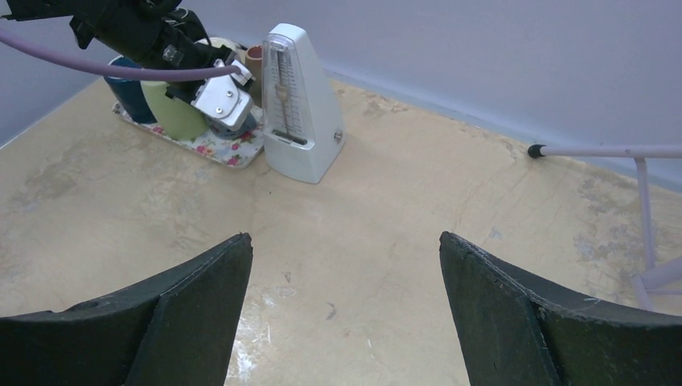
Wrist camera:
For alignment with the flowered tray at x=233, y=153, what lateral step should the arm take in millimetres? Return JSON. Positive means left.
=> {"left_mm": 176}
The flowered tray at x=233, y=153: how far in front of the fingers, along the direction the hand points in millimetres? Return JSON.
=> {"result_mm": 344}
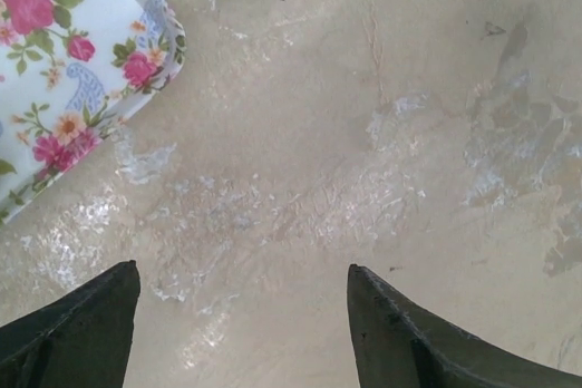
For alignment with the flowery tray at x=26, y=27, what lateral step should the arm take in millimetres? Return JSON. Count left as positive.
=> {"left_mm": 114}
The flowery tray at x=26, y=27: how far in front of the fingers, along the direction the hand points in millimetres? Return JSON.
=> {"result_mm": 142}
